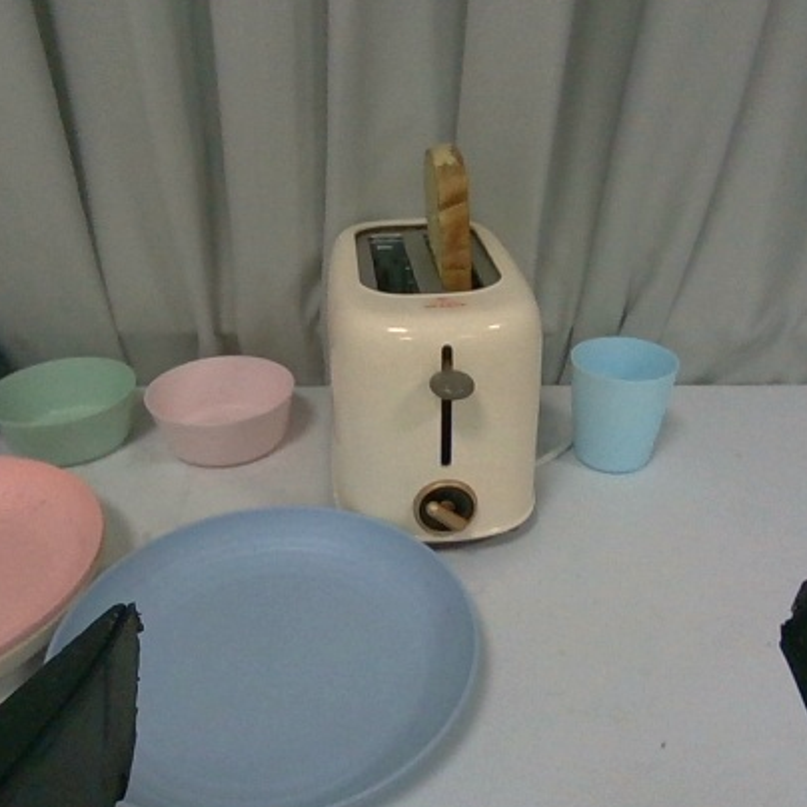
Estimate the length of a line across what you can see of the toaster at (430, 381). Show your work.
Physical size: about 12.4 cm
Endpoints: (330, 381), (538, 381)
Size in the image = 538 - 330 = 208 px
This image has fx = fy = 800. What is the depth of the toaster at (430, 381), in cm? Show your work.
Depth = focal length * physical size / size in the image = 800 * 12.4 / 208 = 47.7 cm
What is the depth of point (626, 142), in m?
0.58
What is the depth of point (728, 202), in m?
0.61
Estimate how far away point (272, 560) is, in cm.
49.9
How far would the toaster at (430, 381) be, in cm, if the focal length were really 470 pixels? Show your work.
Depth = focal length * physical size / size in the image = 470 * 12.4 / 208 = 28.0 cm
